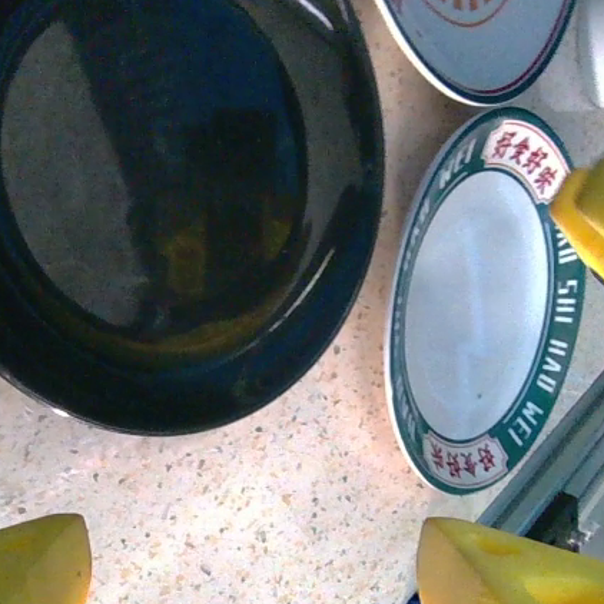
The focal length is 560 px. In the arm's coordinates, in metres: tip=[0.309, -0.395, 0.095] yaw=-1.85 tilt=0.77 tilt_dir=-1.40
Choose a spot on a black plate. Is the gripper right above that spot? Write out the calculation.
Black plate: at (130, 199)
Where the gripper would land: (61, 428)
Gap right in the image ≈ 0.021 m
Gap up in the image ≈ 0.062 m
Image right, in the arm's axes = (cos(yaw), sin(yaw)) = (cos(-1.85), sin(-1.85)) = (-0.276, -0.961)
Image up, in the arm's axes = (-sin(yaw), cos(yaw)) = (0.961, -0.276)
Move = gap right × image right + gap up × image up = 0.021 × (-0.276, -0.961) + 0.062 × (0.961, -0.276) = (0.054, -0.037) m
Target = tip + move = (0.309, -0.395) + (0.054, -0.037) = (0.363, -0.432) m
Distance to move = √(0.054² + (-0.037)²) = 0.065 m
Lined up (within 0.02 m)? 0.065 ≥ 0.02, so no
